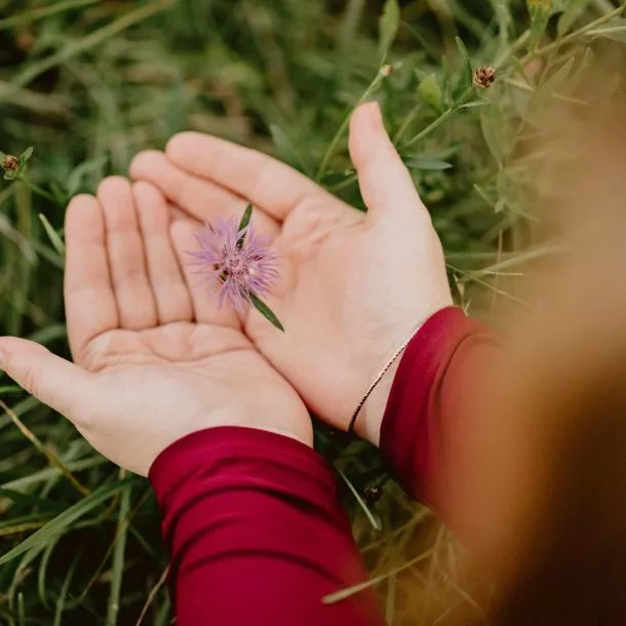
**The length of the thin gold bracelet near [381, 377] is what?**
Around 6.1 cm.

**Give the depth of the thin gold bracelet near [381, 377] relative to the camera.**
Around 54.9 cm.

